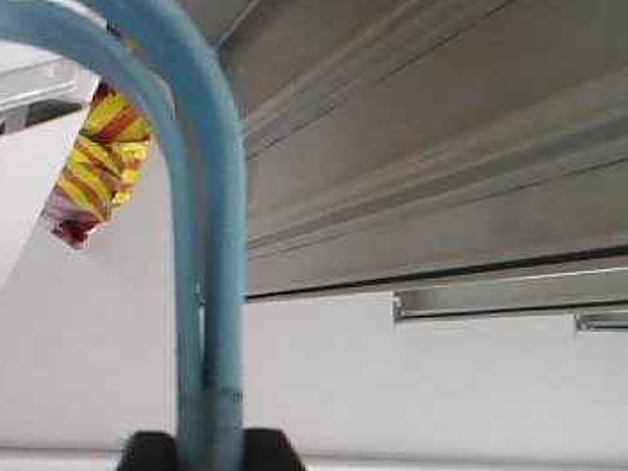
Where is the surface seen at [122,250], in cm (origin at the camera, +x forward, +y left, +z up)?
(127.7, 28.2, -2.3)

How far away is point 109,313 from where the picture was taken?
126.4 centimetres

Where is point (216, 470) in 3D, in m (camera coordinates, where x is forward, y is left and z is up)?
(0.107, 0.012, -0.029)

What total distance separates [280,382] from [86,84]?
114.5cm

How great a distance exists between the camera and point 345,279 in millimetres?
735

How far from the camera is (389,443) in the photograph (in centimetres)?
143.4

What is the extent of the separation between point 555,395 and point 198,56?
5.009 feet

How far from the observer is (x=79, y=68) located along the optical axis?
0.792 feet

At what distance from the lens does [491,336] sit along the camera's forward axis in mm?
1496

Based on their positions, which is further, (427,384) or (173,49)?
(427,384)

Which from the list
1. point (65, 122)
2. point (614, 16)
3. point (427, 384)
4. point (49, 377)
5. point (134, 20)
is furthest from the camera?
point (427, 384)

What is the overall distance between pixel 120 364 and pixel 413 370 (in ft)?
1.57

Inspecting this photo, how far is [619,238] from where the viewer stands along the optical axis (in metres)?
0.44

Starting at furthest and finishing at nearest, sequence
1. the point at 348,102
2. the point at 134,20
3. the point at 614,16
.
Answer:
the point at 348,102 → the point at 614,16 → the point at 134,20

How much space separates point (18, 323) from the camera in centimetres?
121.2

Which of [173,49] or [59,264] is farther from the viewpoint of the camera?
[59,264]

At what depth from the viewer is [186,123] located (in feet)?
0.35

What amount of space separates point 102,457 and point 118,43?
4.012 ft

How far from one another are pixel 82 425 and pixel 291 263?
1.739 ft

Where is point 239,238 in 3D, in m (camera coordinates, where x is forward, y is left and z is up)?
(0.114, 0.010, 0.000)

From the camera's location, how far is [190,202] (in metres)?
0.11

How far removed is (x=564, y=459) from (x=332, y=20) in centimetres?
104.2

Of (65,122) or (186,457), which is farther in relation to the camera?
(65,122)
